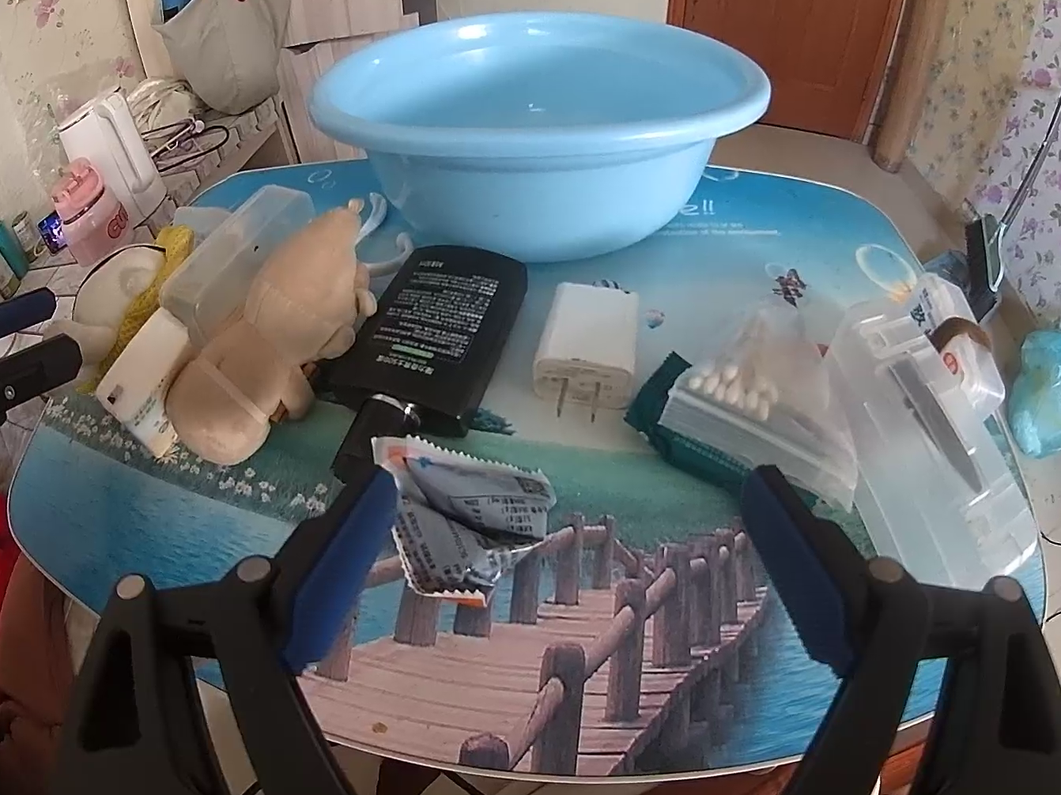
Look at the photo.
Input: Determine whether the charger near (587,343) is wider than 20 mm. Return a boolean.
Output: True
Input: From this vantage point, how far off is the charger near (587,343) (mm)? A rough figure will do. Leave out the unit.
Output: 182
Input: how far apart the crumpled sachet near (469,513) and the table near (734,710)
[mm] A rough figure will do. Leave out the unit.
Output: 108
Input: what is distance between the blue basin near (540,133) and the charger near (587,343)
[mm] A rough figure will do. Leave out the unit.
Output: 78
